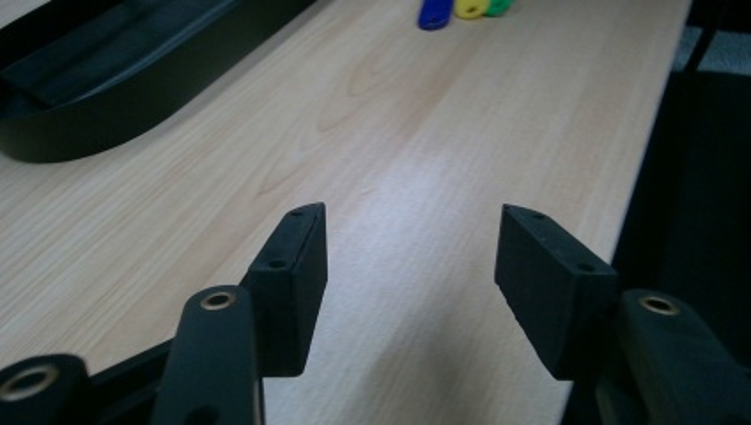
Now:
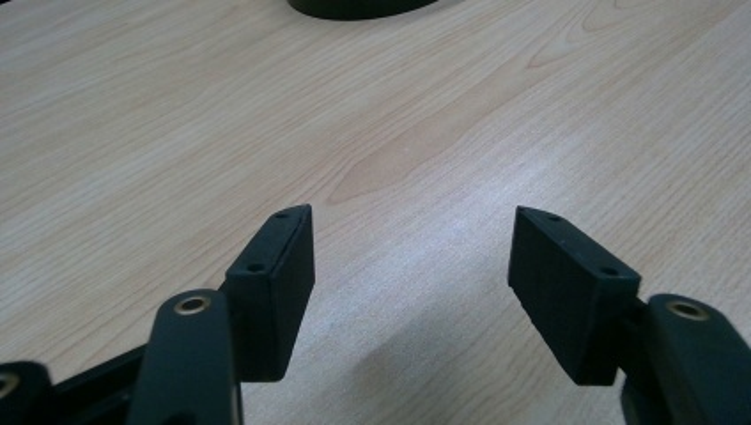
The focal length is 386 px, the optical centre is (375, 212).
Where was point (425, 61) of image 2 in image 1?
[149, 207]
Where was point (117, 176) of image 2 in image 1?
out of view
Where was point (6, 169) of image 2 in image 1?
out of view
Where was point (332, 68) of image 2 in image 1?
[37, 240]
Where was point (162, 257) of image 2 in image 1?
out of view
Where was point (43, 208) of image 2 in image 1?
out of view
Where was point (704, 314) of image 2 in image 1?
on the gripper
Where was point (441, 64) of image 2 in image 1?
[167, 208]
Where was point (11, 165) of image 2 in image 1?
out of view
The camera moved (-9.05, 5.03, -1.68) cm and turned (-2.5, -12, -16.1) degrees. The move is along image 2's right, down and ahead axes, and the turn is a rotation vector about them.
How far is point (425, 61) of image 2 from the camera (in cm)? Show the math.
Match in image 1: (149, 207)
Lens distortion: small
Without the rotation = (149, 207) rotated by (2.5, 12, 16.1) degrees = (257, 145)
Parallax in x = 257 - 425 = -168 px
Pixels from centre = 257 - 375 = -118 px
Depth = (focal length × move right - pixels from centre × move ahead) / parallax = (386 × (-9.05) - (-118) × (-1.68)) / (-168) = (-3493.3 - 198.24) / (-168) = -3691.54 / (-168) = 22.0 cm
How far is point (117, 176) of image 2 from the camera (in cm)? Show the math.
Match in image 1: out of view, so can't triangulate
Depth ≈ 19.5 cm
